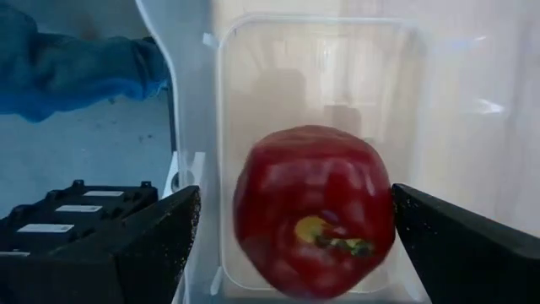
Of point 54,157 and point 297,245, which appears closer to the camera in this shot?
point 297,245

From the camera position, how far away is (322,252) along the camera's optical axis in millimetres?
102

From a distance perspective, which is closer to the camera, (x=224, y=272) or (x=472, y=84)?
(x=472, y=84)

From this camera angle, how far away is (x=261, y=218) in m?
0.109

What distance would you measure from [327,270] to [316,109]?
0.312ft

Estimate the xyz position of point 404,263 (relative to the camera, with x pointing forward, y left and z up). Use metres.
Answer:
(0.185, -0.092, -0.077)

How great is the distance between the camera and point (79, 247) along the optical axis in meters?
0.057

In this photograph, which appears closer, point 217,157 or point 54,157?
point 217,157

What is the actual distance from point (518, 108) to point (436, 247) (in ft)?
0.450

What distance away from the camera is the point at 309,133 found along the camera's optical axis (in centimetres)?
12.1

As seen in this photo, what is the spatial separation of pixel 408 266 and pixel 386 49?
144 mm

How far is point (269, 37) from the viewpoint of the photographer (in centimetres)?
15.7

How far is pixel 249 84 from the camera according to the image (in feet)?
0.541

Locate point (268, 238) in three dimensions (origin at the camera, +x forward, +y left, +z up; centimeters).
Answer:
(10.8, 0.1, -3.5)

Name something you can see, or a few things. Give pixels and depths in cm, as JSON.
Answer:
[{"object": "red apple", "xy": [314, 210], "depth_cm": 10.0}]

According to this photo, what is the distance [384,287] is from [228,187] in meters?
0.131

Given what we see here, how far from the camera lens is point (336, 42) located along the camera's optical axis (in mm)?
156

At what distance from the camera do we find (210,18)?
15.6 cm
